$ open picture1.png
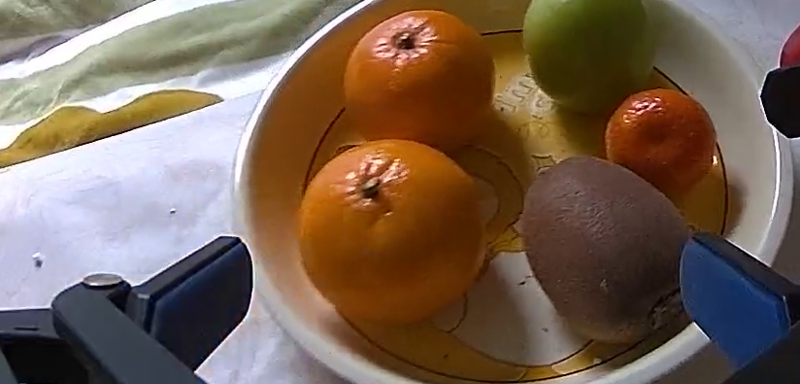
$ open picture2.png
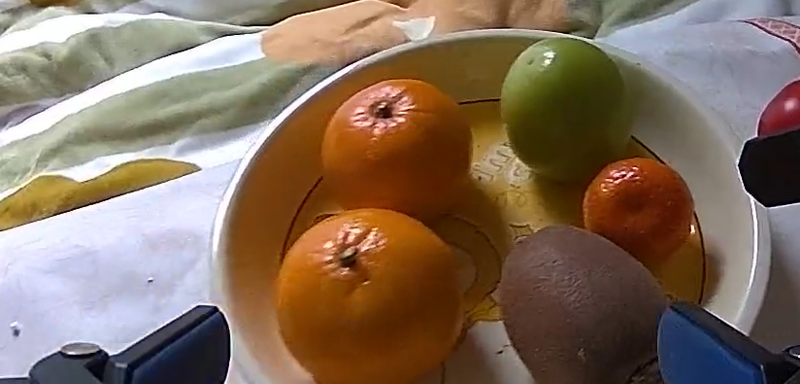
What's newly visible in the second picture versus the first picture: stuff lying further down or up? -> up
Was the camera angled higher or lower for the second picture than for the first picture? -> higher
